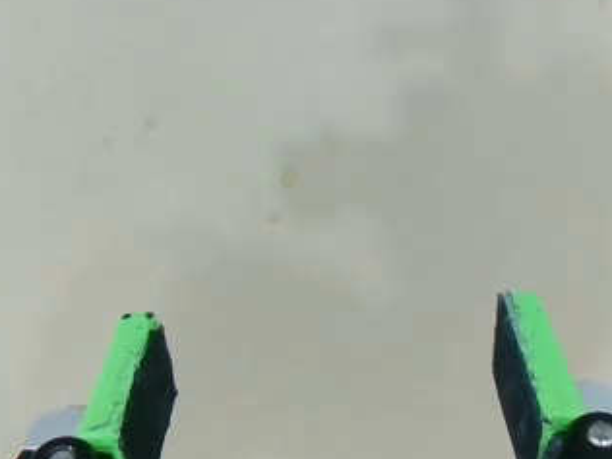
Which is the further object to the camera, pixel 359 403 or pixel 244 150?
pixel 359 403

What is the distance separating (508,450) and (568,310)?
9.5cm

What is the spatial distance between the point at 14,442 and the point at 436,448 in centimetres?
26.5

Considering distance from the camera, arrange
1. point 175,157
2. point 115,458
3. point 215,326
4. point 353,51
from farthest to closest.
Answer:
point 215,326
point 175,157
point 353,51
point 115,458

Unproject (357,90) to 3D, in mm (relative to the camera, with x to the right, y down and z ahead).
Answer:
(25, -68, 337)

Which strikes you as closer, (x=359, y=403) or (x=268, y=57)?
(x=268, y=57)

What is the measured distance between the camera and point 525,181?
0.341 meters

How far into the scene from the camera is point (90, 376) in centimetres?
39.6

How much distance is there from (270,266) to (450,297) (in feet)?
0.314

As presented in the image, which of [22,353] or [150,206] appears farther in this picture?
[22,353]

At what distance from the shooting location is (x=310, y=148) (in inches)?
13.66

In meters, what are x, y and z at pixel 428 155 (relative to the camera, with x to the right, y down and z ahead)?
(0.061, -0.036, 0.343)

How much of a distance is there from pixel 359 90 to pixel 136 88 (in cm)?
11.3

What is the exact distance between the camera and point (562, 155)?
336 mm

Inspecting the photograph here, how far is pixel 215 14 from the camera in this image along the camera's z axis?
33.3cm

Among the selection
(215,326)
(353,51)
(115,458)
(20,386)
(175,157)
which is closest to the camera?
(115,458)

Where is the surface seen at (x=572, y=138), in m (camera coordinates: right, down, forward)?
(0.134, -0.044, 0.333)

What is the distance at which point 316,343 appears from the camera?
376 millimetres

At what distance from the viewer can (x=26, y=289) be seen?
1.262 ft

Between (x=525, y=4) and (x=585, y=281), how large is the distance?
0.148 metres

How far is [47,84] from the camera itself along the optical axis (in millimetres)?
350

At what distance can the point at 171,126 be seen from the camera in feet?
1.150

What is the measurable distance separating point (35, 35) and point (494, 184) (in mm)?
252
